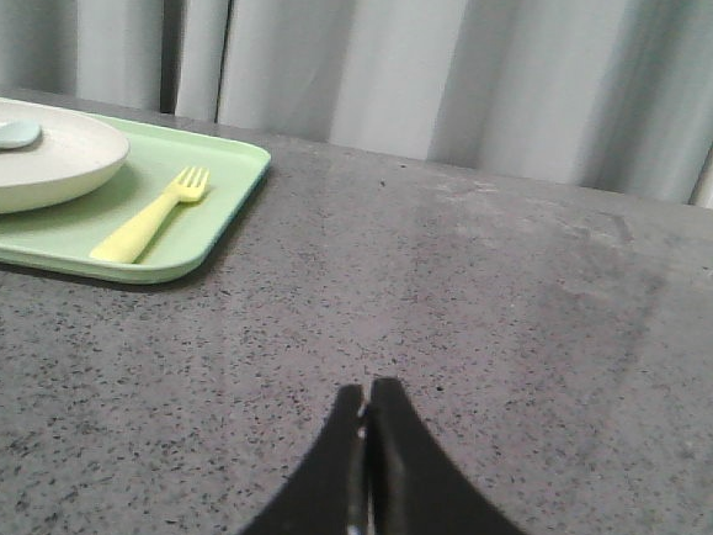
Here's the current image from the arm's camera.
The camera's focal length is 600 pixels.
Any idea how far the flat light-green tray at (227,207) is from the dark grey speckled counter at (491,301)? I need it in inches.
About 7.6 inches

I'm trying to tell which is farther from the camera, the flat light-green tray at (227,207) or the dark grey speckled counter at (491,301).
The flat light-green tray

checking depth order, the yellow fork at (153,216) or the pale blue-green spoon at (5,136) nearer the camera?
The yellow fork

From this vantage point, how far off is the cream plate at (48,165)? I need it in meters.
About 0.445 meters

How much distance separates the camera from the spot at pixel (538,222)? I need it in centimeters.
About 52.5 centimeters

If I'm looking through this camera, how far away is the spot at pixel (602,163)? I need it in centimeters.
About 65.7 centimeters

